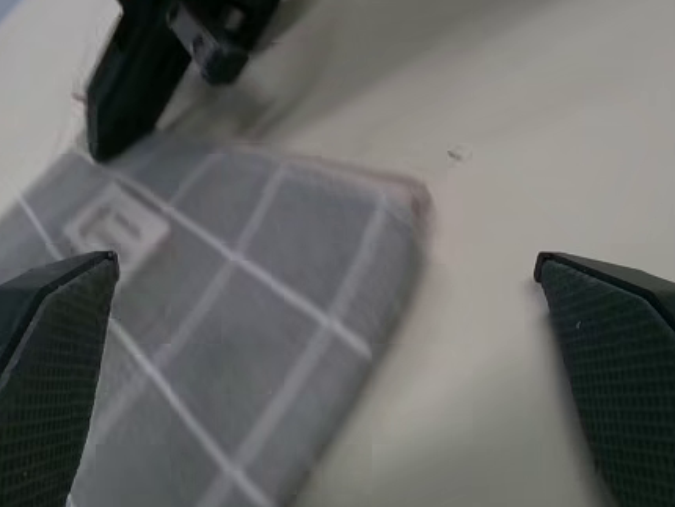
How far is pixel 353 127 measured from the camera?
16.8cm

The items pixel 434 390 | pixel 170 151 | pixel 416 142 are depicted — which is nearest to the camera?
pixel 434 390

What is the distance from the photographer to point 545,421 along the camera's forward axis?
103 mm

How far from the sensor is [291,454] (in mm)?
118

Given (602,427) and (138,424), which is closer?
(602,427)

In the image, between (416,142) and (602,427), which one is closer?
(602,427)

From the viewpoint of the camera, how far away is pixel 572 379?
0.10 m

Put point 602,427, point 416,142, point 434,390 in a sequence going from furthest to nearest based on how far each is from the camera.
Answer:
point 416,142, point 434,390, point 602,427

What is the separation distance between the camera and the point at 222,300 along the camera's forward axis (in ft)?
0.51

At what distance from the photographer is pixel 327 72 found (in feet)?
0.63

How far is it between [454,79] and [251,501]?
107 mm

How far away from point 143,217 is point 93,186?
5.2 cm

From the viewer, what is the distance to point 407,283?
0.419 ft

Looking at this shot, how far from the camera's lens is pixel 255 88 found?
0.22 metres

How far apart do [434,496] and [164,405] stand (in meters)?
0.07

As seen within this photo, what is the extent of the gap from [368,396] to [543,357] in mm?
33

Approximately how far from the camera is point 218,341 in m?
0.15

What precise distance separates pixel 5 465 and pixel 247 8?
188mm

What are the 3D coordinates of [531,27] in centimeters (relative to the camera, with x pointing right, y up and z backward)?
(4.6, 5.4, -14.9)

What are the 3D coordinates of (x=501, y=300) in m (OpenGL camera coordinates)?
(0.030, -0.009, -0.117)

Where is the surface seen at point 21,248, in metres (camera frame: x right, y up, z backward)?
(-0.133, 0.002, -0.249)

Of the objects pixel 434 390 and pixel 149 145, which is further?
pixel 149 145
